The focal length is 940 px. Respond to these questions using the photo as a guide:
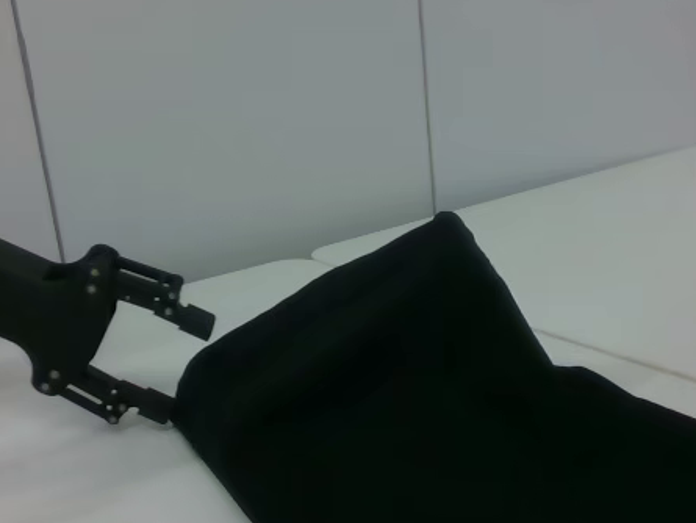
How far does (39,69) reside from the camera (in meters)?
0.78

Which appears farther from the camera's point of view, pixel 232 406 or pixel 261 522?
pixel 232 406

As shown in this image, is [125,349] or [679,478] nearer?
[679,478]

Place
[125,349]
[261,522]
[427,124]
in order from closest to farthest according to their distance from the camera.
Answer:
[261,522], [125,349], [427,124]

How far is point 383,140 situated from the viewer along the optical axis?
3.167 ft

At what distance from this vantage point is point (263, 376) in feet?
1.73

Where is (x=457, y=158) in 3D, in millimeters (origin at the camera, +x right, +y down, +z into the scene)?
(117, -110, 1017)

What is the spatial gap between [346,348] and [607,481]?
0.15 meters

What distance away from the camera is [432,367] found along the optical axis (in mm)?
533

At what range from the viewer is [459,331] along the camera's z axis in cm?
53.2

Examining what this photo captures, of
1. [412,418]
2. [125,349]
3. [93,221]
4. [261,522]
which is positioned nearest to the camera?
[261,522]

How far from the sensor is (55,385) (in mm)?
507

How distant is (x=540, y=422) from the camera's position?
1.638ft

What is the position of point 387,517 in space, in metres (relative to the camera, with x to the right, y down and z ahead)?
(0.017, 0.115, 0.431)

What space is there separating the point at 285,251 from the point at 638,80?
47.7 cm

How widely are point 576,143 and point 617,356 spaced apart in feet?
1.80

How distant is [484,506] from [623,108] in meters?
0.78

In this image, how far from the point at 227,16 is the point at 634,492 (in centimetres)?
57.9

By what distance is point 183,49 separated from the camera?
84.1 cm

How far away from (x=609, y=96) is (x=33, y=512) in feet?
2.75

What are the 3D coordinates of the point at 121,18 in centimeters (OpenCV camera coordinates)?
(-19.5, -21.0, 80.7)

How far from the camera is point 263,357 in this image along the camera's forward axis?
0.54 m
